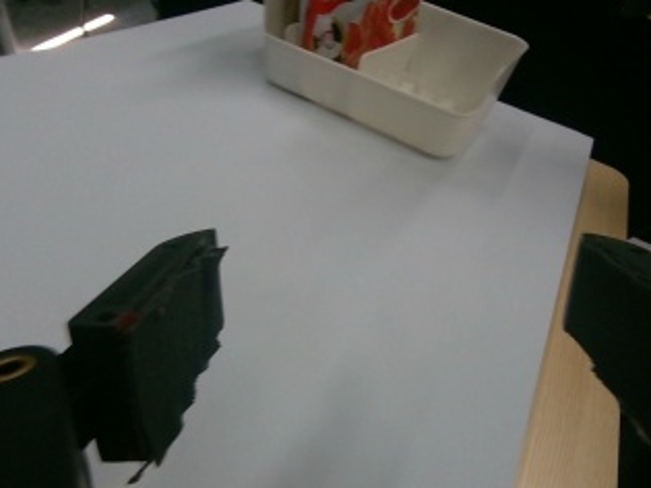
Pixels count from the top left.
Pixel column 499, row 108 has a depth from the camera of 0.523 m.
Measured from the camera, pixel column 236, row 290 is 0.263 m away.
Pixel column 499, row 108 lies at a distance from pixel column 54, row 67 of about 0.463 m.
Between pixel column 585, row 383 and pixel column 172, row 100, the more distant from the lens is pixel column 172, row 100.
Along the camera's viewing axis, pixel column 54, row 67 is 0.414 m out.
